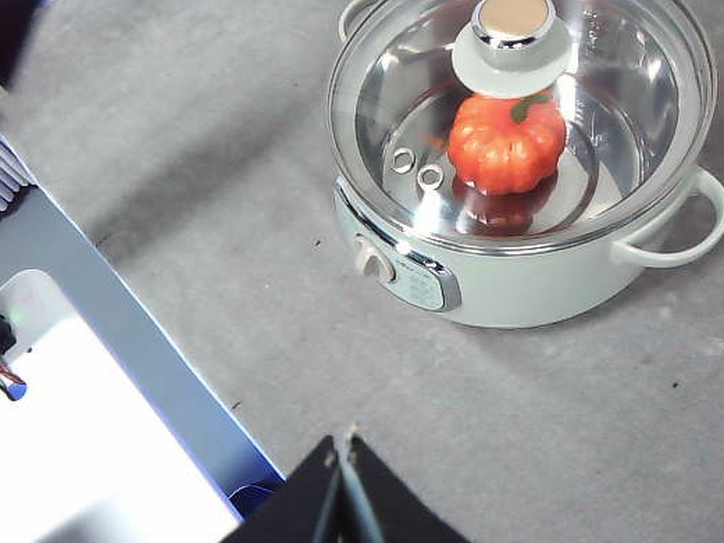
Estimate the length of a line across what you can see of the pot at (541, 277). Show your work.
Physical size: about 21.5 cm
Edge pixels: (336, 163), (696, 163)
Apparent size = 696 - 336 = 360 px
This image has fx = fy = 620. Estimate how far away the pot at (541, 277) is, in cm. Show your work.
Distance from the camera = focal length * physical size / apparent size = 620 * 21.5 / 360 = 37.0 cm
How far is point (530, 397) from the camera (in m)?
0.465
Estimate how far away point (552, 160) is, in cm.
43.6
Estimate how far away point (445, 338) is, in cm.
49.5
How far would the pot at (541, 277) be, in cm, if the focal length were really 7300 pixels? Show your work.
Distance from the camera = focal length * physical size / apparent size = 7300 * 21.5 / 360 = 436.0 cm
